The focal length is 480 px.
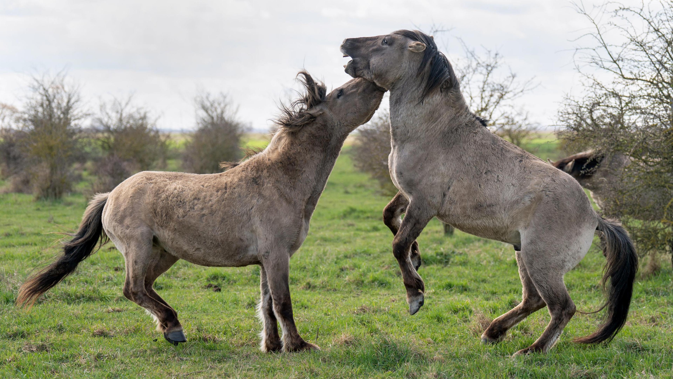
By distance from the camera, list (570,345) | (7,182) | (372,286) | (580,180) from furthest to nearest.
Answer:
(7,182) > (580,180) > (372,286) > (570,345)

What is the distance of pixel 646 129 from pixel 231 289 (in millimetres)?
7067

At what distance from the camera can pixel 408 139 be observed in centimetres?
452

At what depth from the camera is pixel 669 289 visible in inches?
289

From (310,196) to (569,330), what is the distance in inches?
129

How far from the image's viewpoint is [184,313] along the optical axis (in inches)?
237

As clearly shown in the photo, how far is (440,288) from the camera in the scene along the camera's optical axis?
25.3 feet

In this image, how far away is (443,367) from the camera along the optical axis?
4121 mm

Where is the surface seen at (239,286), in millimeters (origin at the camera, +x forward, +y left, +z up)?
(7562, 1524, -1524)

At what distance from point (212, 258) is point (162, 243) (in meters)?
0.55

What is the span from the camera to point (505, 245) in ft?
35.7

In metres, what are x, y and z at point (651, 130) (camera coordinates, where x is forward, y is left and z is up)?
(7.75, -5.05, 0.94)

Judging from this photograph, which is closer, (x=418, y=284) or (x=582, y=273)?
(x=418, y=284)

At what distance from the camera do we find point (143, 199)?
469cm

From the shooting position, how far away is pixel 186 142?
25.9m

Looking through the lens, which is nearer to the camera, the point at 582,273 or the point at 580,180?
the point at 582,273

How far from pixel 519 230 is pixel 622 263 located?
120 cm

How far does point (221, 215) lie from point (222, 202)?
13 cm

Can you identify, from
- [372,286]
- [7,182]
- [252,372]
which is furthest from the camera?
[7,182]

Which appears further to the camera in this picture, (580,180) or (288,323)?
(580,180)

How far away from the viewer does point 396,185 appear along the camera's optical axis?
4.59m

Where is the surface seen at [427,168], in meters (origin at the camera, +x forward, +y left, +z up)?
(4.43, -0.84, 0.19)

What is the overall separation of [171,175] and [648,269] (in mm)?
7900
